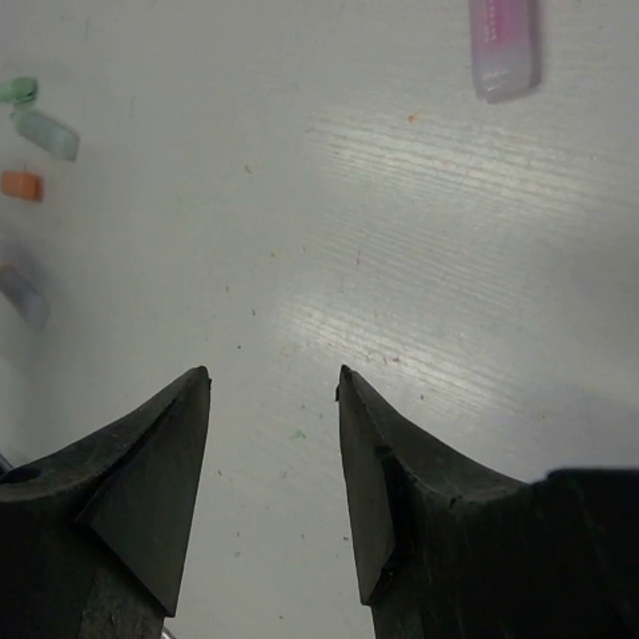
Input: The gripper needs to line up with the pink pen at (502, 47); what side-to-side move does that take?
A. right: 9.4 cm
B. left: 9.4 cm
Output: A. right: 9.4 cm
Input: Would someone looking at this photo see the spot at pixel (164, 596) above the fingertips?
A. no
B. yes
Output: A. no
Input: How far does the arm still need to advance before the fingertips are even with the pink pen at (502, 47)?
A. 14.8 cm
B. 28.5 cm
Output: A. 14.8 cm
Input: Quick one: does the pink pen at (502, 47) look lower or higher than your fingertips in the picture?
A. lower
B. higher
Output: B. higher
